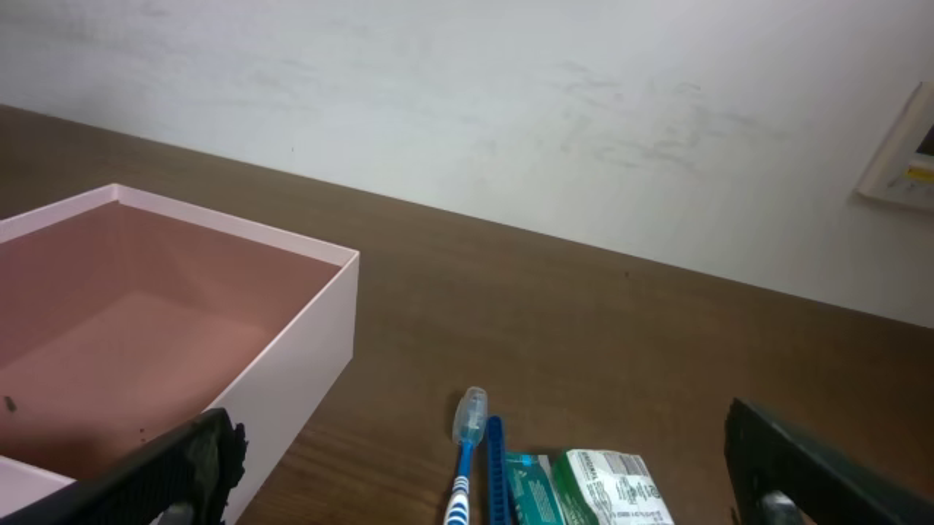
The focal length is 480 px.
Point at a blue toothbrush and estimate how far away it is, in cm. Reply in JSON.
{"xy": [472, 407], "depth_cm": 31.2}
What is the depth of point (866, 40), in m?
0.469
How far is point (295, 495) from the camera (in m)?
0.260
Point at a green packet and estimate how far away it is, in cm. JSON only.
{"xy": [533, 498], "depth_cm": 26.9}
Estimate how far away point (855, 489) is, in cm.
6.2
